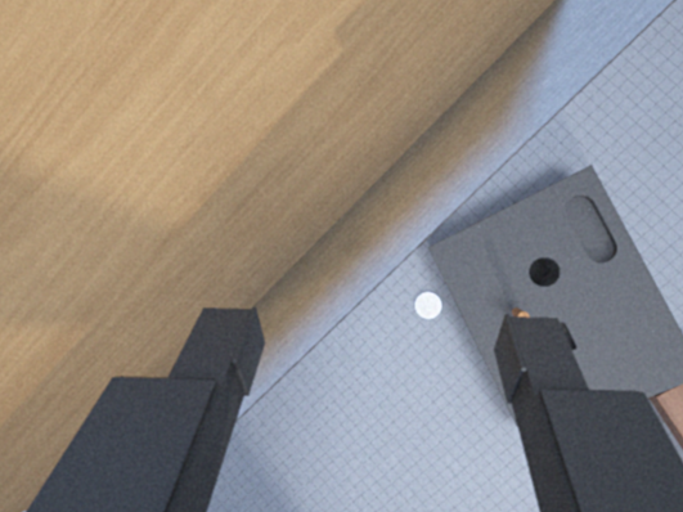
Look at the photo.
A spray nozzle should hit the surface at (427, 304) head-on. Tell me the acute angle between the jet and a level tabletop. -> 90°.
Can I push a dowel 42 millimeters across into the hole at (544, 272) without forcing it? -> Nope.
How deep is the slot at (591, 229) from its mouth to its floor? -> 7 millimeters.
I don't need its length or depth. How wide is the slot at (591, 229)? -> 20 millimeters.
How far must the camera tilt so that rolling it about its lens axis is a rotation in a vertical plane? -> 73°.
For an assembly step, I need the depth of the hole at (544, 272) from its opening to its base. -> 32 millimeters.
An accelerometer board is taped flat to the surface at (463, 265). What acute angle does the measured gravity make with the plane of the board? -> 90°.
